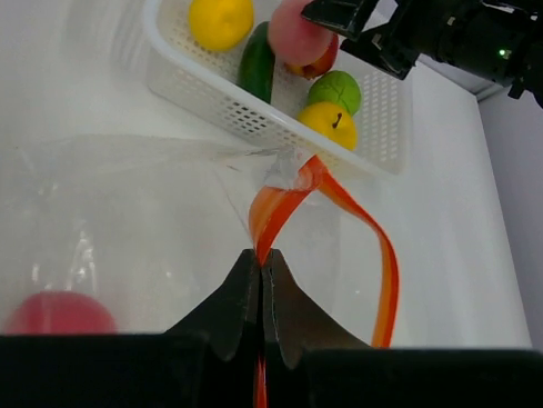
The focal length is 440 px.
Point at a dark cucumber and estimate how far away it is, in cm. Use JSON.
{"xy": [257, 68], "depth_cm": 51.0}
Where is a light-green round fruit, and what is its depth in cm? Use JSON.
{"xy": [338, 88], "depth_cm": 55.5}
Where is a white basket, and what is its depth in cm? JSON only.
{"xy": [194, 77], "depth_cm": 38.7}
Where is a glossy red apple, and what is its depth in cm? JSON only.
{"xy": [323, 65], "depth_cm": 56.4}
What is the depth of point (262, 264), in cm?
12.8
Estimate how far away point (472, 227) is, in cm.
75.9
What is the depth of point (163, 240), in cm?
42.5
